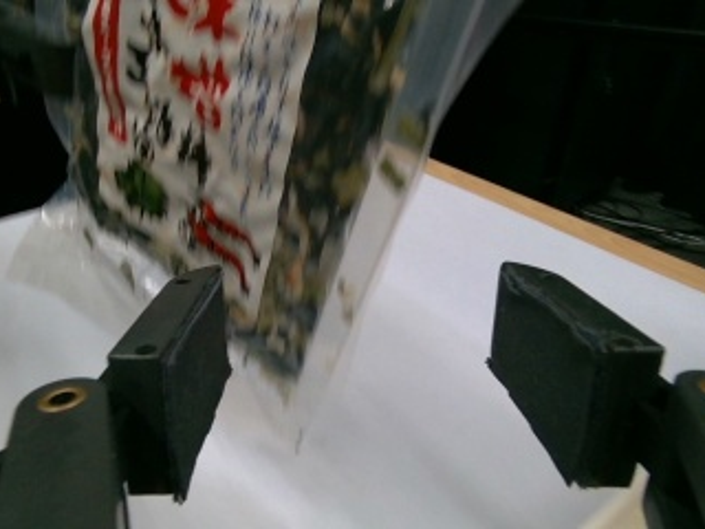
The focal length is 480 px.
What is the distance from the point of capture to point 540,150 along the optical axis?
1.592 metres

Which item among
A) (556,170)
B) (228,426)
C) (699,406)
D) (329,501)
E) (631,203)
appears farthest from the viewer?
(631,203)

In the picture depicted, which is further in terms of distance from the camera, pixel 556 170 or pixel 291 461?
pixel 556 170

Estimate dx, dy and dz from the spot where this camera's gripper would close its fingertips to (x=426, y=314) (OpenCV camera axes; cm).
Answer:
(5.5, 3.1, 25.9)

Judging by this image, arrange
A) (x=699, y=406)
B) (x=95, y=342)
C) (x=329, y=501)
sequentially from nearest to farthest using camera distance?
1. (x=699, y=406)
2. (x=329, y=501)
3. (x=95, y=342)

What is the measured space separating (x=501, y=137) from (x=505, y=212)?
3.986 feet

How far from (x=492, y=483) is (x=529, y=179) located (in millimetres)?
1556

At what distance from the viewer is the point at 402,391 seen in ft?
1.009

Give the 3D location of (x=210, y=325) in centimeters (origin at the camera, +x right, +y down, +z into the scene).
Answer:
(-2.5, 1.1, 8.4)

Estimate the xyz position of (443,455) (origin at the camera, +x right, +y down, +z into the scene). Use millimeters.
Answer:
(50, 106, 269)

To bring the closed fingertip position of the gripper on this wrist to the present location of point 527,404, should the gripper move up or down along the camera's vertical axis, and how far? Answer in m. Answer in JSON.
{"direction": "down", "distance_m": 0.019}

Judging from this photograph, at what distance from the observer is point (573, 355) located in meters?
0.074

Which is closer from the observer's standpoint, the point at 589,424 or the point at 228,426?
the point at 589,424

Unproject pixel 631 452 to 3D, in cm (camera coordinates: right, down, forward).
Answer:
(4.1, 2.8, 7.3)

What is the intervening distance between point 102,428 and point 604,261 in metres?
0.457

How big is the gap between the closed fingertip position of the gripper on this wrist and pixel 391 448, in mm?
188

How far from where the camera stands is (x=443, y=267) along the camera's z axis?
1.396ft

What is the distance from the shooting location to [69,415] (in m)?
0.058

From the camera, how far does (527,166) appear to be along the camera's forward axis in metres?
1.639

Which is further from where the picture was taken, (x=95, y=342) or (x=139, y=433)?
(x=95, y=342)

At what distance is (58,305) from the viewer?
14.59 inches

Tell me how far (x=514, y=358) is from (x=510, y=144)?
1.658m

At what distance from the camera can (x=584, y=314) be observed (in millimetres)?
78

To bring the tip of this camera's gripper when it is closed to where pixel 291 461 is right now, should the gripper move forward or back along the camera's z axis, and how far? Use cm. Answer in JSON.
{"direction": "forward", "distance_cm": 15.1}

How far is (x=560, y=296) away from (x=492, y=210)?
1.477 ft

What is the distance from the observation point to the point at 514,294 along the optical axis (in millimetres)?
91
